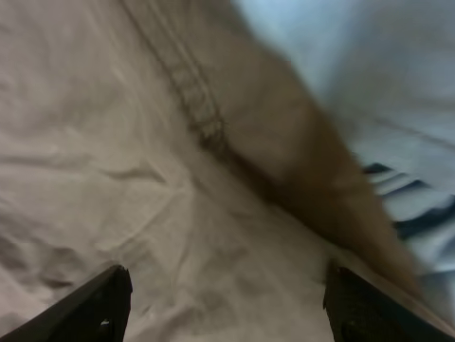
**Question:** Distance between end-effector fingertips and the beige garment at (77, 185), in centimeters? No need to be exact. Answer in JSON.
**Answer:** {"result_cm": 16}

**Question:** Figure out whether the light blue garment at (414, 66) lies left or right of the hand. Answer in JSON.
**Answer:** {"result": "right"}

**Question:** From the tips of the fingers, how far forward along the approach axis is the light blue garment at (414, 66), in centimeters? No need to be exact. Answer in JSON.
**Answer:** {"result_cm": 4}

